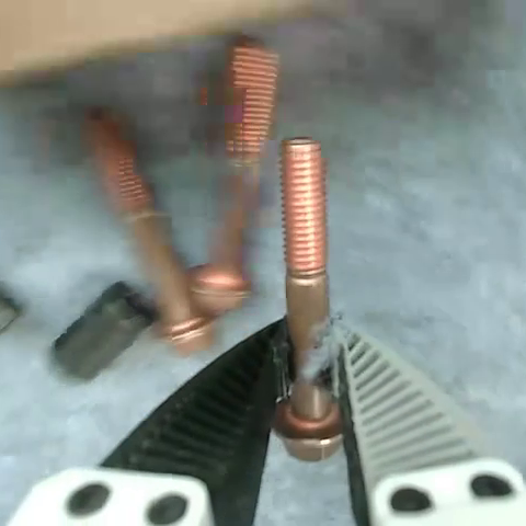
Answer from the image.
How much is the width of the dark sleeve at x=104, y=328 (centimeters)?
1.7 cm or so.
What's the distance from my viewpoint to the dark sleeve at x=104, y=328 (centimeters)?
15.1 cm.
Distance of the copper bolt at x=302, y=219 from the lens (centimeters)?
Looks like 10.9 cm.
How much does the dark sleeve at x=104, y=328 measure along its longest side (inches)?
Looks like 1.4 in.
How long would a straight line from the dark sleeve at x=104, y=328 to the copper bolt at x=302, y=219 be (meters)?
approx 0.080 m
